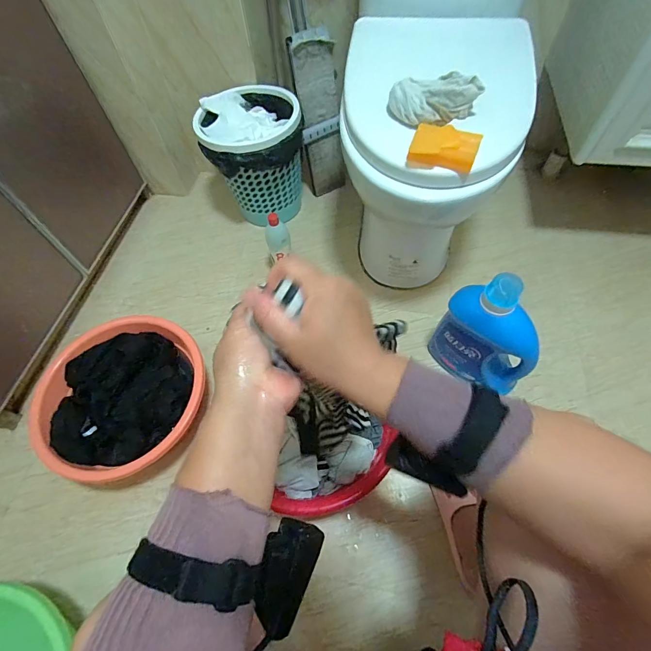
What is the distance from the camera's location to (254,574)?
0.788 ft

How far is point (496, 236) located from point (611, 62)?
1.335 feet

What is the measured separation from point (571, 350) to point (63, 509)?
1139 millimetres

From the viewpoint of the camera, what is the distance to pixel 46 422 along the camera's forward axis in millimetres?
697

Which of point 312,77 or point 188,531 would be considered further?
point 312,77

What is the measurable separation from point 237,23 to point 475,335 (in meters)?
0.904

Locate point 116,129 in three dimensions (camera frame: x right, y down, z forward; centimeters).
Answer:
(-58.2, -54.7, 99.8)

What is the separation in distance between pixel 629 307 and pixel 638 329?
5.7 cm

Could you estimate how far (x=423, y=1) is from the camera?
78.5 cm

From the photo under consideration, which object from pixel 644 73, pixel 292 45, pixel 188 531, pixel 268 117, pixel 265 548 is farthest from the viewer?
pixel 268 117

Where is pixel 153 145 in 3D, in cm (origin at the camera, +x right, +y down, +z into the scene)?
(-49.3, -51.5, 102.6)

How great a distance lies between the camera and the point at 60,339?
90.9cm

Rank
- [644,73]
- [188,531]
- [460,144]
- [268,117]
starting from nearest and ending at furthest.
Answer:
1. [188,531]
2. [460,144]
3. [644,73]
4. [268,117]

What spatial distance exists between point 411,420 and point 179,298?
841mm

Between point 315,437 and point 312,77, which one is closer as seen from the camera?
point 315,437

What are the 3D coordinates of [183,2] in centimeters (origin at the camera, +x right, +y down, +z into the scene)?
(-33.3, -75.8, 84.0)

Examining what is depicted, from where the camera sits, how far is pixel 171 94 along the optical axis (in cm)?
101.8

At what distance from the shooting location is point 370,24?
0.735 m

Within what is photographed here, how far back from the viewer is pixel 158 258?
1053 millimetres

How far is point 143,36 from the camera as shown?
0.901 meters

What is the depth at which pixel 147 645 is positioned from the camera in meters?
0.196

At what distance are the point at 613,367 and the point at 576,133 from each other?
52.8cm
